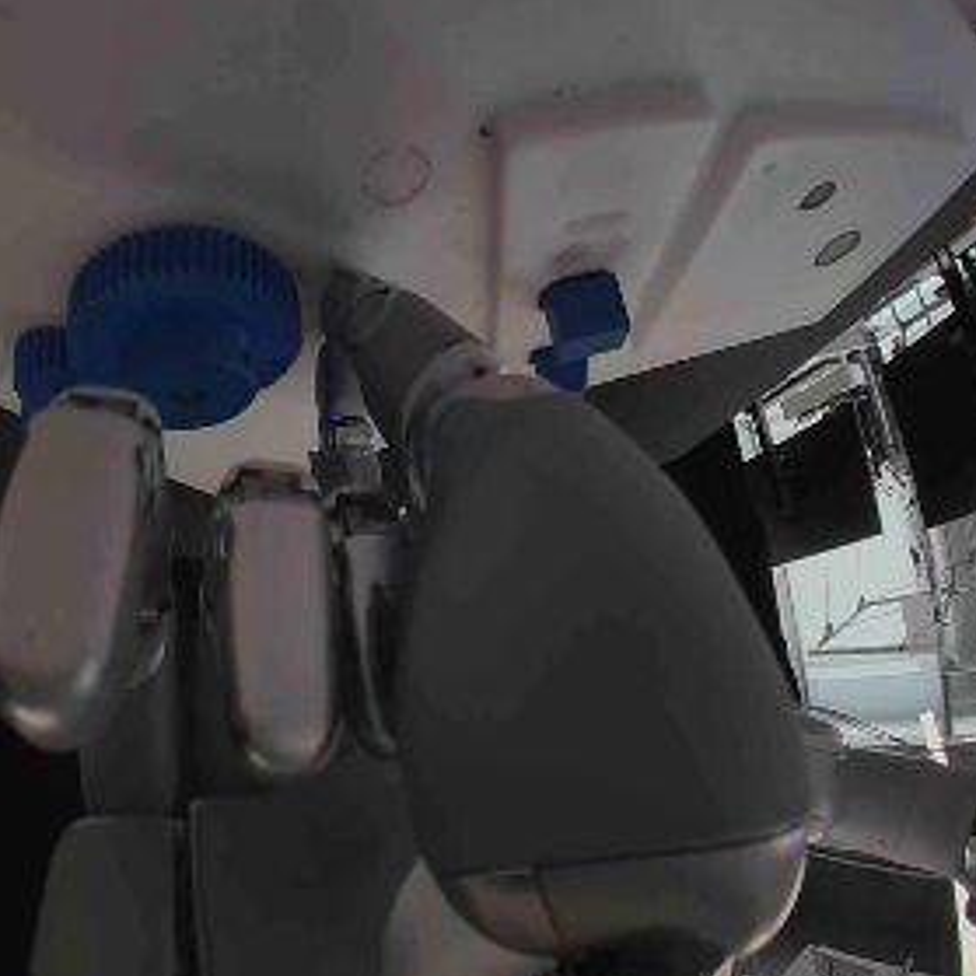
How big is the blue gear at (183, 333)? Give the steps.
Actual size ≈ 4.5 cm
Opposite edges: (183, 225), (183, 428)
Apparent size = 428 - 225 = 203 px
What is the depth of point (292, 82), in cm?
6.8
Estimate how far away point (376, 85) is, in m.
0.073
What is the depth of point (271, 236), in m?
0.098
